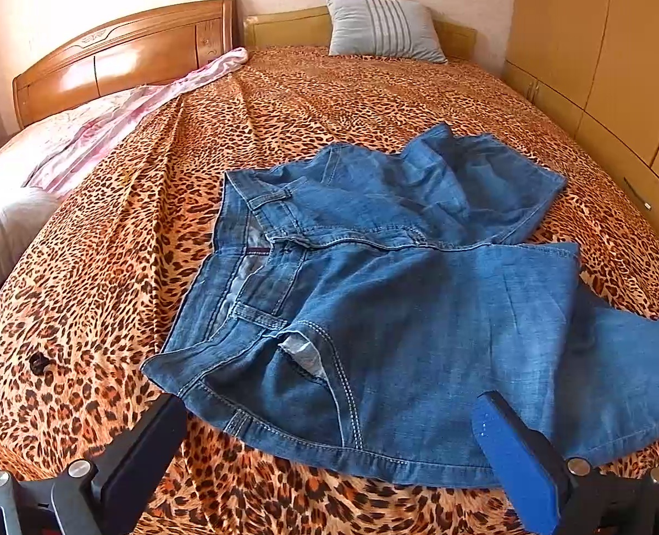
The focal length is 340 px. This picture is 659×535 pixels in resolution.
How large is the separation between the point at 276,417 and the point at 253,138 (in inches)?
19.62

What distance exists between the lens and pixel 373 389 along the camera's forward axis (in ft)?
0.807

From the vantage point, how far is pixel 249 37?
1452 mm

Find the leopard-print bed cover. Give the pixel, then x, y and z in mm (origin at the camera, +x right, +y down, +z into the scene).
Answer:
[137, 244], at (-240, -33, 376)

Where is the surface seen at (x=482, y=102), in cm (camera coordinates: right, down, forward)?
(42.5, -47.3, 80.5)

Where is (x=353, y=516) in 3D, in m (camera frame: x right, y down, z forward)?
(0.017, 0.171, 0.188)

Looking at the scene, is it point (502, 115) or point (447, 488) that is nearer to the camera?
point (447, 488)

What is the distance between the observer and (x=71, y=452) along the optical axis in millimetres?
198

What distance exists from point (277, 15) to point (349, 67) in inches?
30.06

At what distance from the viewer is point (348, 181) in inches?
17.00

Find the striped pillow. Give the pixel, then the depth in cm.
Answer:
(385,30), 116.7 cm

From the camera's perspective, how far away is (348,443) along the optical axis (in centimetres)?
21.6

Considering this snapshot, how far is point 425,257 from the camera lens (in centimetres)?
33.2

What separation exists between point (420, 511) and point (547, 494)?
17.9 cm

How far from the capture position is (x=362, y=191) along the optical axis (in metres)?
0.422

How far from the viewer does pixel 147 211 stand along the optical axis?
42.7 centimetres

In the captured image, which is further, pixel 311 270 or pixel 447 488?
pixel 311 270

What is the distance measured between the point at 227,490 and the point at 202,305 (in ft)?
0.569
